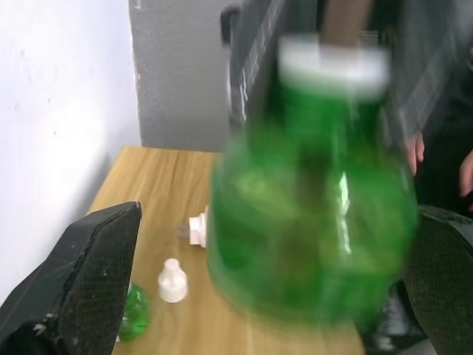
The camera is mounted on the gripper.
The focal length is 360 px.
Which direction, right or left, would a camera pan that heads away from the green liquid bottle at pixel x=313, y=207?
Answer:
Left
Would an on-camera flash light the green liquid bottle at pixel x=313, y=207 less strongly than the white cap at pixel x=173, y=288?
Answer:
No
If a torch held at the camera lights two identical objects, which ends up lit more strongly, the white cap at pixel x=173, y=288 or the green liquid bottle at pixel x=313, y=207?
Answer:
The green liquid bottle
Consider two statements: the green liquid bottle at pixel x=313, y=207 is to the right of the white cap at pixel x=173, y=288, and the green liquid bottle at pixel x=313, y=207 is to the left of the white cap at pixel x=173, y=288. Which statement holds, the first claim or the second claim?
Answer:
The first claim
